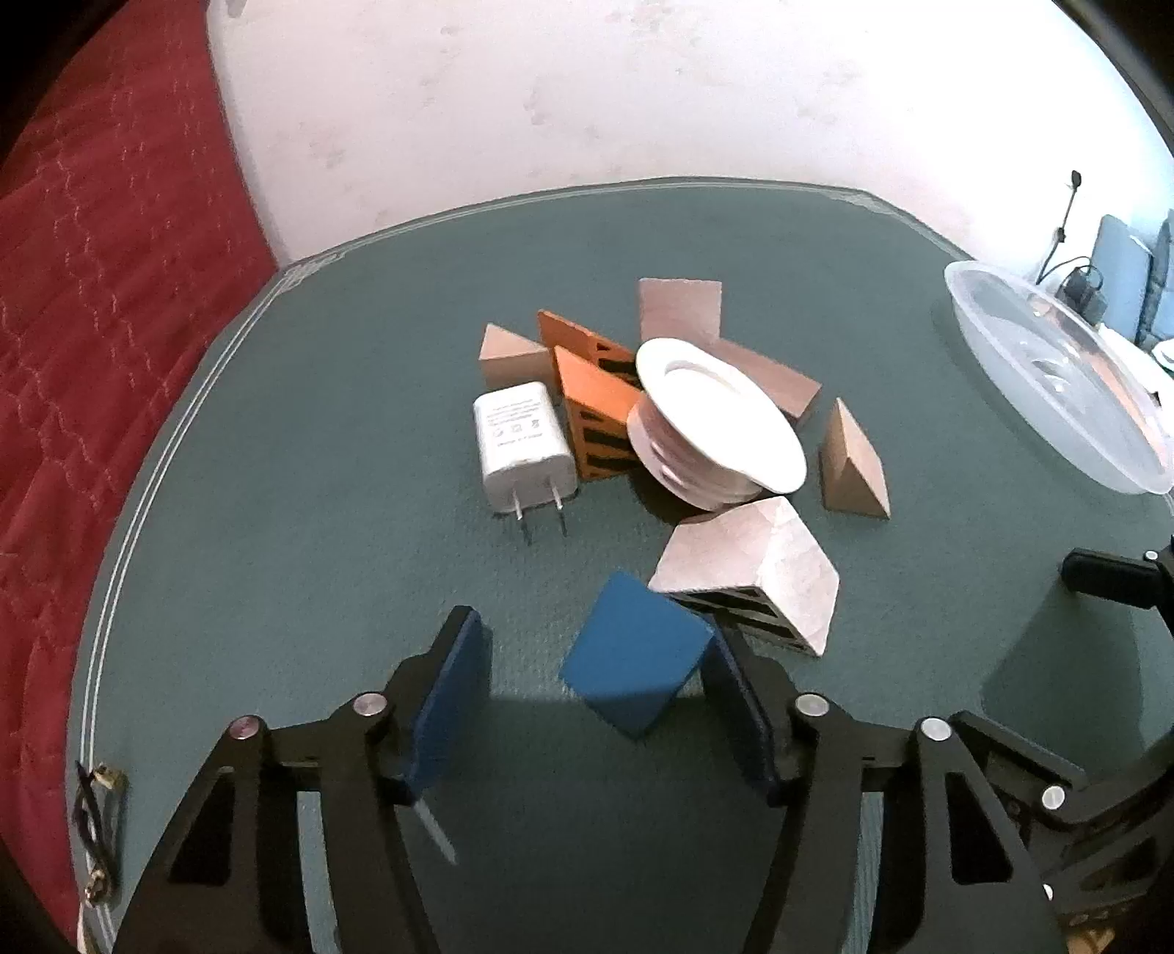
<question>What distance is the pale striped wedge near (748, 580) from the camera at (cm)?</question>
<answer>10.4cm.</answer>
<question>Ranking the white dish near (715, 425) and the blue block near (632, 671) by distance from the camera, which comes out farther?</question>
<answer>The white dish.</answer>
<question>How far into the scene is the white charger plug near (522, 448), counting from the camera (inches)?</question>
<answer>5.7in.</answer>
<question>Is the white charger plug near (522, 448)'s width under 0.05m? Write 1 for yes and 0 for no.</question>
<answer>1</answer>
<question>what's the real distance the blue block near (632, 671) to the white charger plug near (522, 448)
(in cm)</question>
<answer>7.8cm.</answer>
